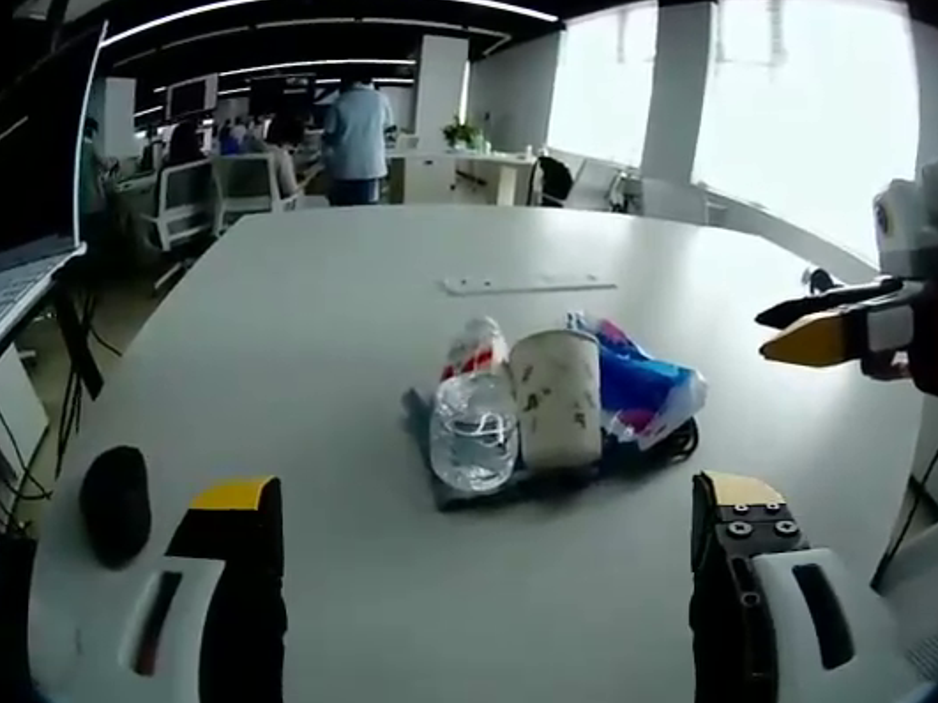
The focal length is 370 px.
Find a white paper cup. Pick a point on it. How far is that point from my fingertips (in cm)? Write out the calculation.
Where the fingertips would meet: at (466, 467), depth ≈ 12.4 cm
White paper cup: at (555, 373), depth ≈ 23.6 cm
Forward = object depth - fingertip depth = 23.6 - 12.4 = 11.2 cm
Right of the fingertips ≈ 5.5 cm
Down from the fingertips ≈ -1.8 cm
Total distance = sqrt(forward^2 + right^2 + down^2) = sqrt(11.2^2 + 5.5^2 + (-1.8)^2) = 12.6 cm
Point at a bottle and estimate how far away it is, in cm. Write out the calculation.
Position in the image: (472, 440)
Edges: (430, 431), (516, 431)
Span in the image = 516 - 430 = 86 px
Real span ≈ 5.7 cm
Distance from the camera = focal length * real span / span in the image = 370 * 5.7 / 86 = 24.5 cm
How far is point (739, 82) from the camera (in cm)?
175.8
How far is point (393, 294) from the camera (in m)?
0.49
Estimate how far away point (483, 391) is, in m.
0.26
